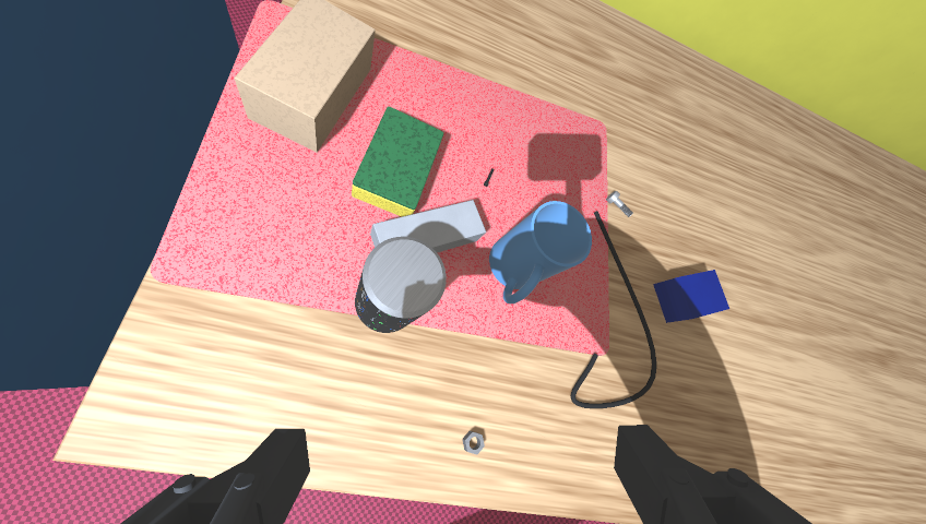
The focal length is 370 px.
How far sideways, vertically and forward or back is the box at pixel x=307, y=72 from the tool tip, in centimetres? Answer: 15.5 centimeters left; 18.5 centimeters up; 30.8 centimeters forward
How far sideways, vertically and forward or back is the block at pixel x=435, y=227 from the tool tip, in centimetres? Answer: 2.8 centimeters left; 2.8 centimeters up; 30.0 centimeters forward
How far sideways, vertically and forward or back is the sponge at pixel x=396, y=163 from the tool tip, in centimetres? Answer: 7.1 centimeters left; 9.7 centimeters up; 32.2 centimeters forward
How far sideways, vertically and forward or back is the can at pixel x=399, y=284 from the tool tip, in centimetres? Answer: 4.7 centimeters left; 0.3 centimeters up; 17.0 centimeters forward
